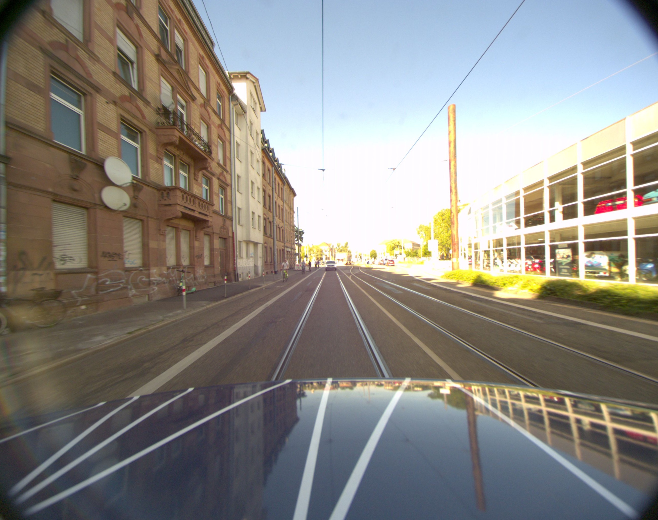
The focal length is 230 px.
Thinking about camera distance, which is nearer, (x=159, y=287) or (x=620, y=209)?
(x=159, y=287)

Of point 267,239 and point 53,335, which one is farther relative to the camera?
point 267,239

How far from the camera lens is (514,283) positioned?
10.0 m

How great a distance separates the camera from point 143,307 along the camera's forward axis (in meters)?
8.85

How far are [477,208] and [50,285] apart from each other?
91.1 ft

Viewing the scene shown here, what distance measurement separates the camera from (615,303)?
611 cm

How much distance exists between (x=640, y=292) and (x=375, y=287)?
9057 millimetres

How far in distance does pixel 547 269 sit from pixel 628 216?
4.66 metres

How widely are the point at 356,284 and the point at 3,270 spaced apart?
13077mm

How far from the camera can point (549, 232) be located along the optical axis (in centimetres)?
1364

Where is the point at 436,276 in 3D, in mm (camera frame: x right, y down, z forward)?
(8690, 1158, 18932)

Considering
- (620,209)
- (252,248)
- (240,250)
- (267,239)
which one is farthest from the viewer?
(267,239)

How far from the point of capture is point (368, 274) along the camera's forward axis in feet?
76.3

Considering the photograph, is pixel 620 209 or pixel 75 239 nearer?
pixel 75 239

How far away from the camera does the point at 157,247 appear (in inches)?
396

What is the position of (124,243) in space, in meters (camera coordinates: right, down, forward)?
(-7.81, -0.74, 8.77)

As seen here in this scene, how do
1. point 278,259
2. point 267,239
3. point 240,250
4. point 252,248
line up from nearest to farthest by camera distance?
point 240,250 < point 252,248 < point 267,239 < point 278,259

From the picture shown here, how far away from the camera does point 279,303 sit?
9.41m

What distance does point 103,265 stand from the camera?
25.1 feet

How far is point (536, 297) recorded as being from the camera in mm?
8395

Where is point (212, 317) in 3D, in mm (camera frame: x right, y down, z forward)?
(-3826, 1786, 7491)

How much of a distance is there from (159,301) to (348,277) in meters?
14.1

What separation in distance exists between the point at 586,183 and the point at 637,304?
12.9 meters
